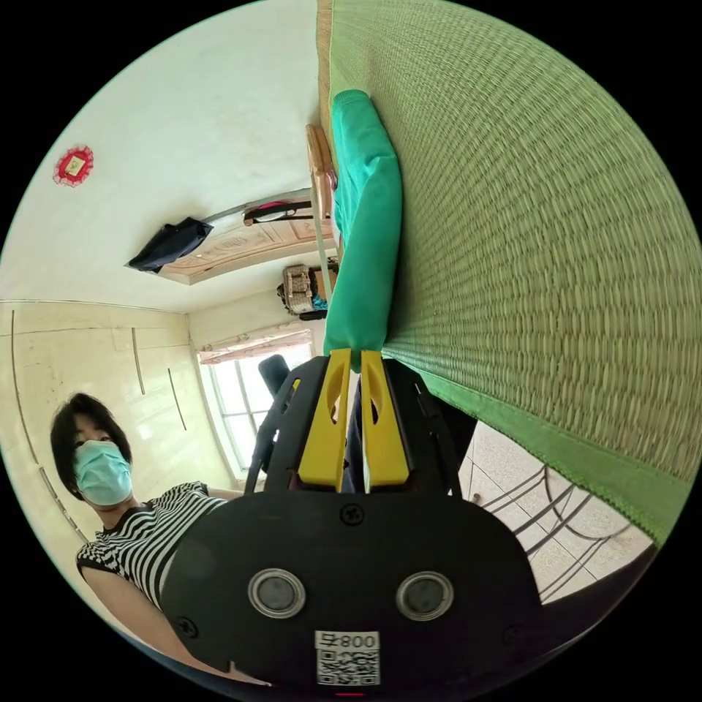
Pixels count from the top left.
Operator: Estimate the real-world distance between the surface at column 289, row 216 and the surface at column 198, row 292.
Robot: 1.8 m
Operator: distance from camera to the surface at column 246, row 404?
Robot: 3.2 m
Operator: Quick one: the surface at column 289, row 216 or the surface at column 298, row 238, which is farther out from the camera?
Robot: the surface at column 298, row 238
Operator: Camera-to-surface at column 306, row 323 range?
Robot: 2.8 m
